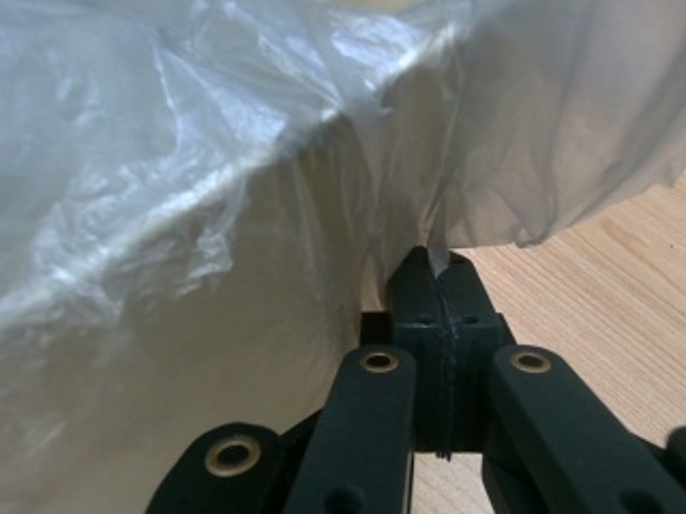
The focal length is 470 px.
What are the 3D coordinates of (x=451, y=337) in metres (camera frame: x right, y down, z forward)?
(0.019, 0.014, 0.079)

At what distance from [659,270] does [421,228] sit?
136 mm

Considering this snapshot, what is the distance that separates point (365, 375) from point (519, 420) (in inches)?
0.88

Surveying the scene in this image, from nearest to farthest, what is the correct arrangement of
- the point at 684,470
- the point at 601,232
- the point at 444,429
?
the point at 684,470 < the point at 444,429 < the point at 601,232

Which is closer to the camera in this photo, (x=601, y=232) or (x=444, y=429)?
(x=444, y=429)

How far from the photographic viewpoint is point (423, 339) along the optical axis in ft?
0.261

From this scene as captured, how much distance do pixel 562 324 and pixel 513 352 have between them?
12.2 cm

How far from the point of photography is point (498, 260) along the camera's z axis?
0.631 feet

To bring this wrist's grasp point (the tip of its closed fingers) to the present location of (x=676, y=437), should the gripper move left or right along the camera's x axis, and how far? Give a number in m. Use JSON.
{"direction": "right", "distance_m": 0.021}

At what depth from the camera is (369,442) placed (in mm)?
55

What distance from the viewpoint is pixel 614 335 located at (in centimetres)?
17.4

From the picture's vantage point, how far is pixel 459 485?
15.8 cm

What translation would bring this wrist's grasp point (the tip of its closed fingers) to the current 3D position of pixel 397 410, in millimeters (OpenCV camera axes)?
(-12, 13, -51)

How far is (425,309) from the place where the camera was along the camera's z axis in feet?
0.278

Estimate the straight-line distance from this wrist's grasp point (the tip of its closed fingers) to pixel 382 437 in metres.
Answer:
0.059

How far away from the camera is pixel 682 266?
183 millimetres

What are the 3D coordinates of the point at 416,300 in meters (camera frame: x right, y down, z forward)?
(0.014, 0.008, 0.088)

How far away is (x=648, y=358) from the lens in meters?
0.169

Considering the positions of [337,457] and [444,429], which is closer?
[337,457]

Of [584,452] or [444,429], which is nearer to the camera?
[584,452]

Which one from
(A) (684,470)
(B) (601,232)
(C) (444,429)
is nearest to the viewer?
(A) (684,470)

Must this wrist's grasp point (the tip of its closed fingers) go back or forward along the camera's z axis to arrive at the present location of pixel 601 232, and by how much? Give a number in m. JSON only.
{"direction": "forward", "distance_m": 0.082}

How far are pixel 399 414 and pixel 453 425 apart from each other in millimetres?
25

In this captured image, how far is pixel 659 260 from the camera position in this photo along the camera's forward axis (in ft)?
0.606

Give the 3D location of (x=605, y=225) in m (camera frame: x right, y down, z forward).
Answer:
(0.115, -0.014, 0.194)

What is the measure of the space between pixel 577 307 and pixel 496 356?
0.130 m

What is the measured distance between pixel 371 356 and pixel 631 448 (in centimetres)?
3.7
